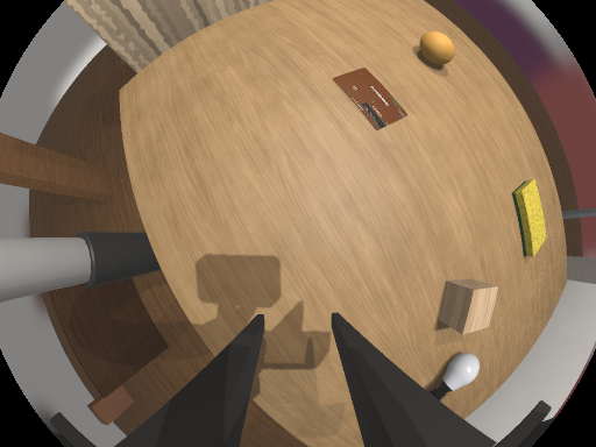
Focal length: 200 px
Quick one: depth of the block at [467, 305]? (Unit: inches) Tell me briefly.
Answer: In camera coordinates, the block at [467, 305] has a depth of 5.4 inches.
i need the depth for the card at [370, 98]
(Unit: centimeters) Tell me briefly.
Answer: Seen from the camera, the card at [370, 98] lies at a depth of 19.3 centimeters.
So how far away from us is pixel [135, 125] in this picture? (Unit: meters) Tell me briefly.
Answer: Along the camera's viewing axis, pixel [135, 125] is 0.203 meters out.
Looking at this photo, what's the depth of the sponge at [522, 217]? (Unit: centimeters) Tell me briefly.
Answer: From the lens, the sponge at [522, 217] is about 17.0 centimeters away.
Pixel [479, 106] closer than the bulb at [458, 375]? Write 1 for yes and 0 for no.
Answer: 0
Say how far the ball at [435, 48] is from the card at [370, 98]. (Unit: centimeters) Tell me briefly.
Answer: The real-world distance between the ball at [435, 48] and the card at [370, 98] is approximately 15.1 centimeters.
